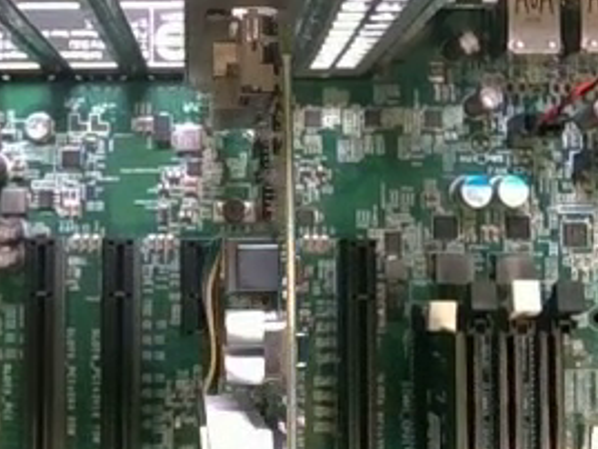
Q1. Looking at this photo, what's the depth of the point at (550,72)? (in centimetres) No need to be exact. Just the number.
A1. 24

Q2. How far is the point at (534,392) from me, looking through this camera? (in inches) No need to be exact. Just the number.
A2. 9

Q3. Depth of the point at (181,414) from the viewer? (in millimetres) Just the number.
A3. 231

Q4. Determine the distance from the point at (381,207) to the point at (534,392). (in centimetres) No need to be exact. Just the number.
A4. 6

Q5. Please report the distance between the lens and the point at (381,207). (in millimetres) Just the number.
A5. 236

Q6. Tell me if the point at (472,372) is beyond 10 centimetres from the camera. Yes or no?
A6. yes

